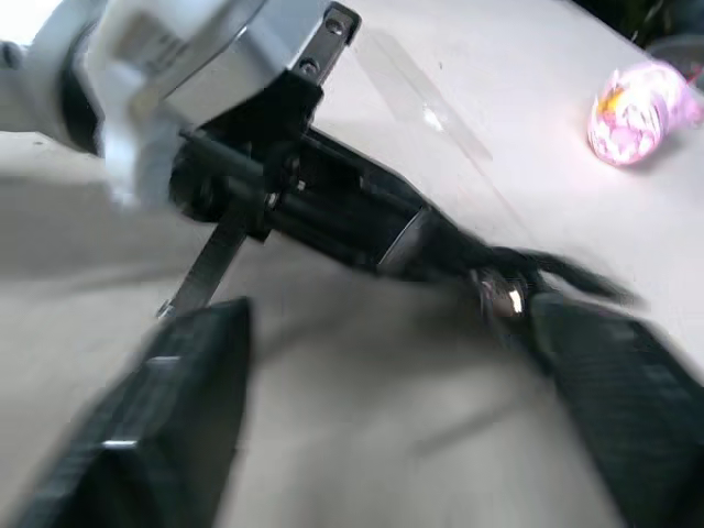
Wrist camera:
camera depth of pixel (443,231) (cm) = 14.4
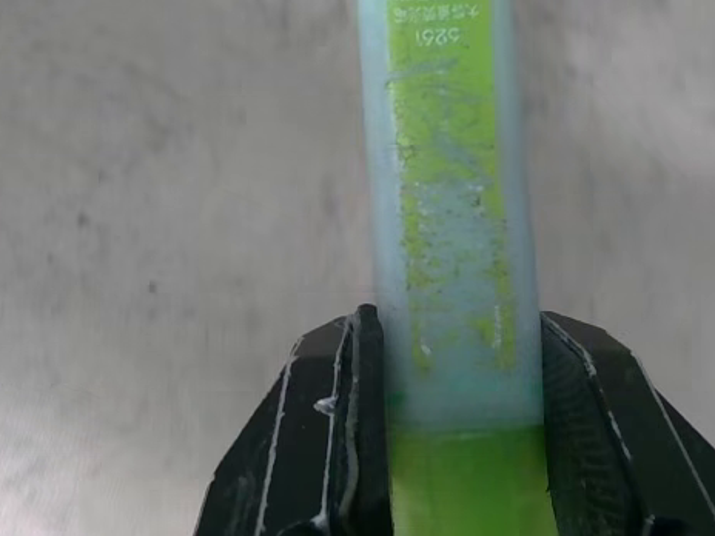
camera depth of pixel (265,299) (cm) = 10.2
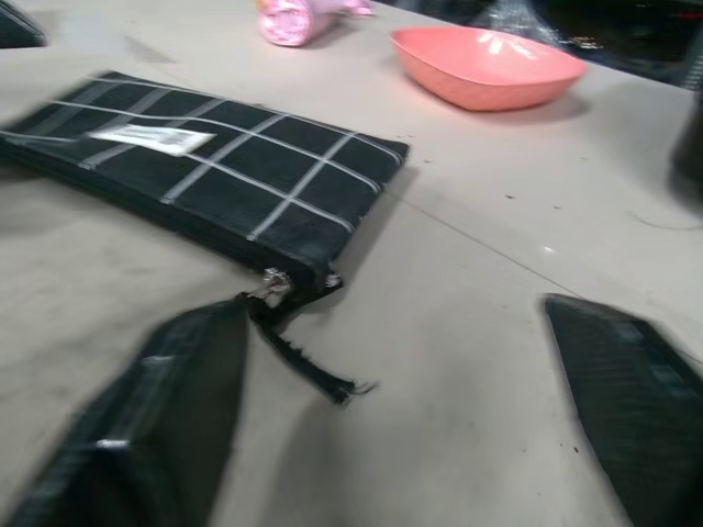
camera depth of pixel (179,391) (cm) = 6.2
